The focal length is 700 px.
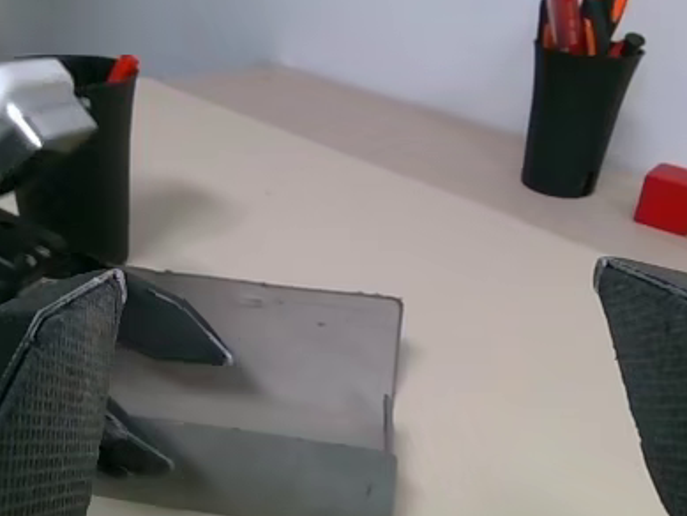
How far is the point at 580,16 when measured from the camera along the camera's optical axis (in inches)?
20.80

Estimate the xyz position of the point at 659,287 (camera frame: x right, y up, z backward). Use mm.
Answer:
(38, -4, -88)

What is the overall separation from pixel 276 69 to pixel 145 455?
713 mm

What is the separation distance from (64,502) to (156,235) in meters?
0.385

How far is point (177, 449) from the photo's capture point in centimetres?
24.3

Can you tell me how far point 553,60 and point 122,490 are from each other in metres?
0.441

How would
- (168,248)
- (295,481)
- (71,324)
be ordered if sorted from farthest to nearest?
(168,248)
(295,481)
(71,324)

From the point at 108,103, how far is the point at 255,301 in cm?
13.4

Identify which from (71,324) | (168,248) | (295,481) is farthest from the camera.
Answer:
(168,248)

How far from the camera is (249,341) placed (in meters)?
0.323

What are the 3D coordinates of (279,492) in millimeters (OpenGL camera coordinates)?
(-23, -82, -245)

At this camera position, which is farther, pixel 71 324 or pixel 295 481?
pixel 295 481

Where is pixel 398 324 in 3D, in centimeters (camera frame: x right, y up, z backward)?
(2.4, -3.0, -31.7)

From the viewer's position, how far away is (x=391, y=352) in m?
0.321

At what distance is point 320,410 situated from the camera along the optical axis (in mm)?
301

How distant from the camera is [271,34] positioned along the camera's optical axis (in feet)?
2.935

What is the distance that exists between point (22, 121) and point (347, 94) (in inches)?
24.72

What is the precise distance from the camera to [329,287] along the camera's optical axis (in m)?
0.406

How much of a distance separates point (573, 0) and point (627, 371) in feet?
1.595

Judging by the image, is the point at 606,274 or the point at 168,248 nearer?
the point at 606,274

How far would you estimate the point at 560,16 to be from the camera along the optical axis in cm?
52.6

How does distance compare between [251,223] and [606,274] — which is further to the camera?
[251,223]

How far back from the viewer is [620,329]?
0.321 feet
